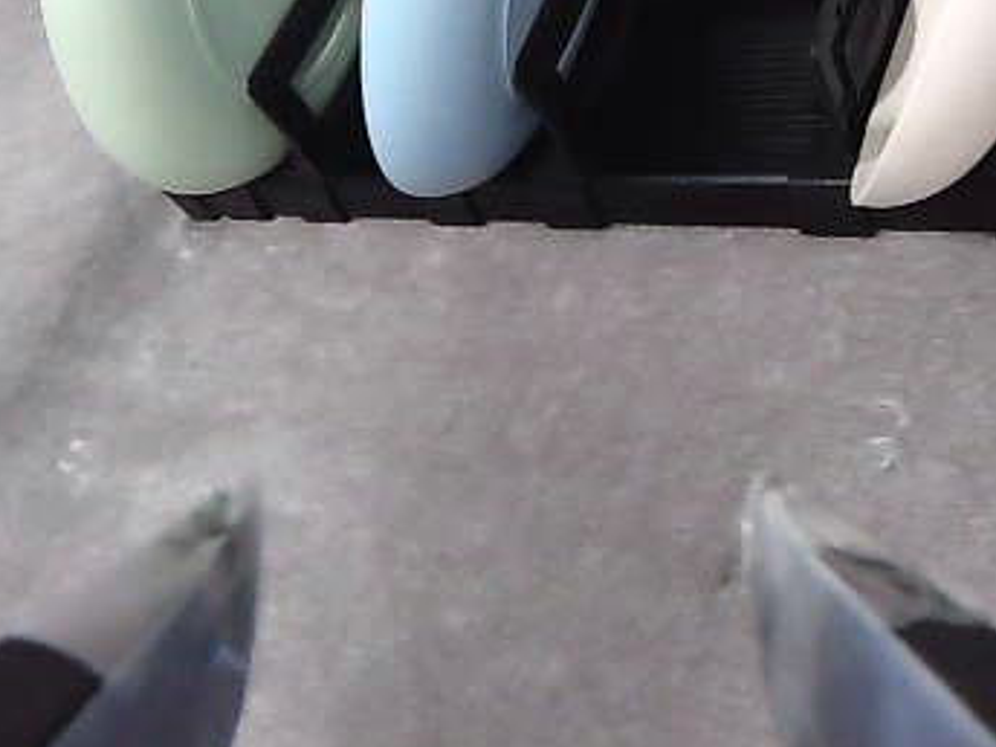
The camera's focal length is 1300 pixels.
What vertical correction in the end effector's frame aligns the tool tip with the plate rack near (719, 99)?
Shift 0.040 m down.
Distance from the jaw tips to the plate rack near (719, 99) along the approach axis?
Approx. 0.338 m.
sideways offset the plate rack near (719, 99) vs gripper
Something like 0.075 m right.
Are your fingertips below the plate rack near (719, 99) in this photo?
Yes.
